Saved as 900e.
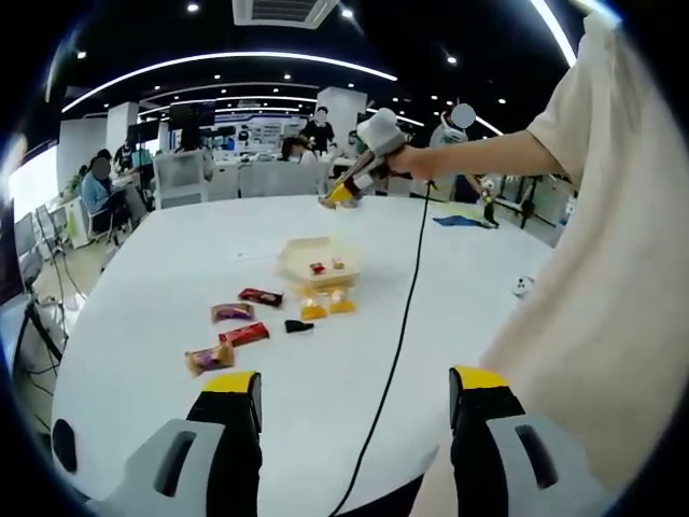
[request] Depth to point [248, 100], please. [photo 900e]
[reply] About 4498 millimeters.
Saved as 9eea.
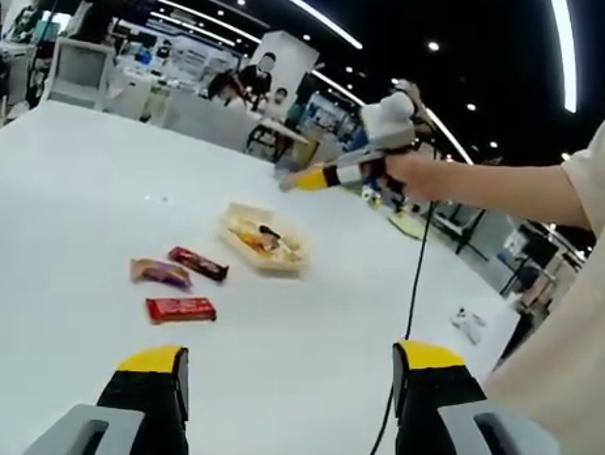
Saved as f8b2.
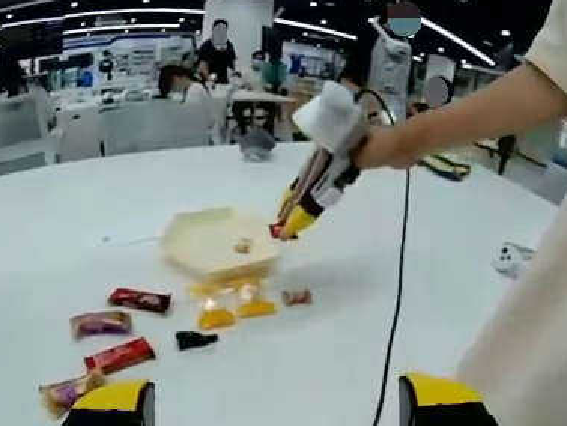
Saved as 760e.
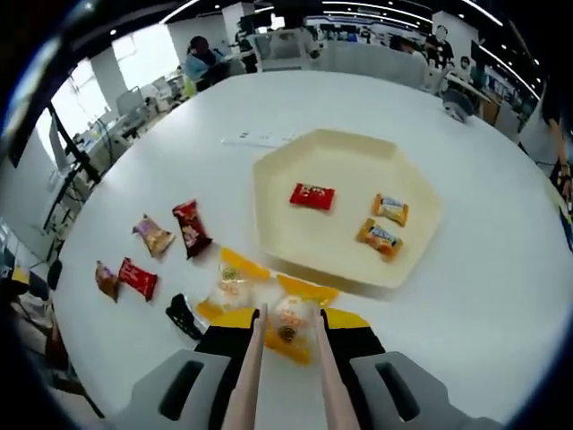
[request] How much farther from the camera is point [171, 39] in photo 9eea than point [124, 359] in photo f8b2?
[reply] 4138 millimeters.
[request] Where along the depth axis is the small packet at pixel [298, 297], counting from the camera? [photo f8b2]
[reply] About 458 millimeters.
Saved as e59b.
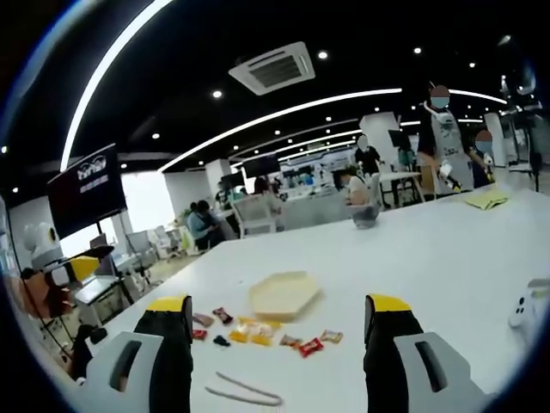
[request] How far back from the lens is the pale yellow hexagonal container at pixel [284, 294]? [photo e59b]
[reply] About 490 millimeters.
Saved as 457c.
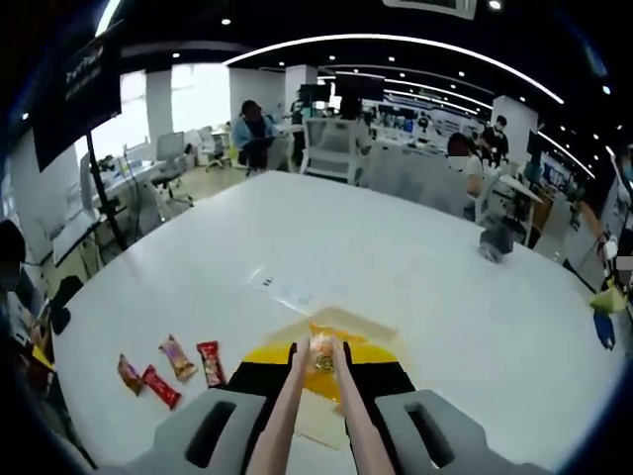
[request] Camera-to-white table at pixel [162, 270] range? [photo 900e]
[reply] About 448 millimeters.
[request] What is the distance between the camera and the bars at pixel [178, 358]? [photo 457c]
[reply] About 233 millimeters.
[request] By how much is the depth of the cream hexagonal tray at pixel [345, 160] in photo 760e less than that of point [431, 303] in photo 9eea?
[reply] 504 millimeters.
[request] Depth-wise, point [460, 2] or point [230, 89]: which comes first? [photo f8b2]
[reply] Point [230, 89].
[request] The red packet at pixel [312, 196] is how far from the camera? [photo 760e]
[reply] About 199 millimeters.
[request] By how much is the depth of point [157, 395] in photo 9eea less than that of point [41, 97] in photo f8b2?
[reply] 1240 millimeters.
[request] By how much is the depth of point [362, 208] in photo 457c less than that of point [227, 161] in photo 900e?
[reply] 1715 millimeters.
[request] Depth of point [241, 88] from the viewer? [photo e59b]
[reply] About 2515 millimeters.
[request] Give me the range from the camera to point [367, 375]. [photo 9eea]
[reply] About 371 millimeters.
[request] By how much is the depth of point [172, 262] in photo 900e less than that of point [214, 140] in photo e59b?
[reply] 3720 millimeters.
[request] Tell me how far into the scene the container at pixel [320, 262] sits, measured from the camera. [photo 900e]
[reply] About 576 millimeters.
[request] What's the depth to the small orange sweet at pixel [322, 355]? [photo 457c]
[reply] About 129 millimeters.
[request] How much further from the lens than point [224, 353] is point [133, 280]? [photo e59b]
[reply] About 1585 millimeters.
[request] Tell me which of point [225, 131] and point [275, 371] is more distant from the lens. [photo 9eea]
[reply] Point [225, 131].
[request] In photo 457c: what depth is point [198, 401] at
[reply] About 46 millimeters.
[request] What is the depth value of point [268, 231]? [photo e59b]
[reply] About 2136 millimeters.
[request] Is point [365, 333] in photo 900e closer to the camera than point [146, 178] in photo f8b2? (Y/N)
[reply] Y.
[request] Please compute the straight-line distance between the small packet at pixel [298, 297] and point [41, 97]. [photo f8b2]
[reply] About 1781 millimeters.
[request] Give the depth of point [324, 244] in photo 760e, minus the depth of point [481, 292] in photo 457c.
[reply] -205 millimeters.
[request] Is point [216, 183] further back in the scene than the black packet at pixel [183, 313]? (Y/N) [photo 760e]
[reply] Y.
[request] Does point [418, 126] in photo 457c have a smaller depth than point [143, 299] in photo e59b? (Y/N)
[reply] N.
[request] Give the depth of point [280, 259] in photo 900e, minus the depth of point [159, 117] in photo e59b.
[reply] -1963 millimeters.
